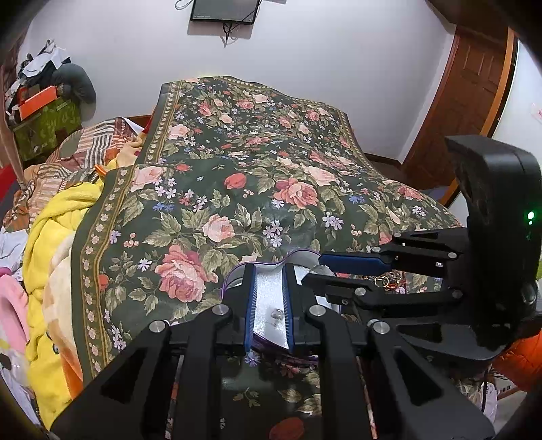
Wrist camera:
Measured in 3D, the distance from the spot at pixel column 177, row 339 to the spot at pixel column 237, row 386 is 9.5 cm.
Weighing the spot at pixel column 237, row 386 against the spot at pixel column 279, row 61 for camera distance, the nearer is the spot at pixel column 237, row 386.
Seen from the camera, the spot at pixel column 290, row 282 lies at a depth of 10.1 cm.
